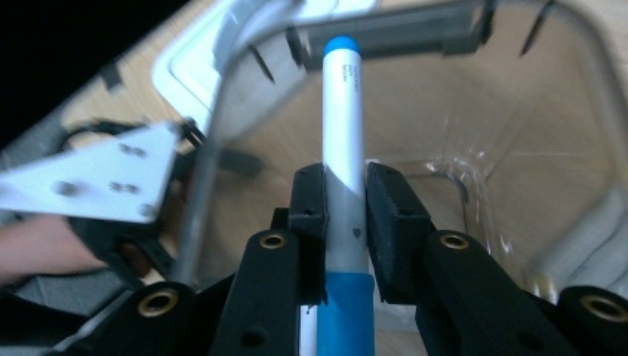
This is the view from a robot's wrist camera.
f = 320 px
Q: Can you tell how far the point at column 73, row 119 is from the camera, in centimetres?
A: 39.1 cm.
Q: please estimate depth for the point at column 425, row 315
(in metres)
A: 0.073 m.
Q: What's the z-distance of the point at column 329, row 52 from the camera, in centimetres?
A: 14.3 cm.
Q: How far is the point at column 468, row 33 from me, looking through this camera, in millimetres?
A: 152 mm.
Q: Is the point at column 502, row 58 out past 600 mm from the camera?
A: No.
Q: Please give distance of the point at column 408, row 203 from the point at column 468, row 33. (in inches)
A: 4.5 in.
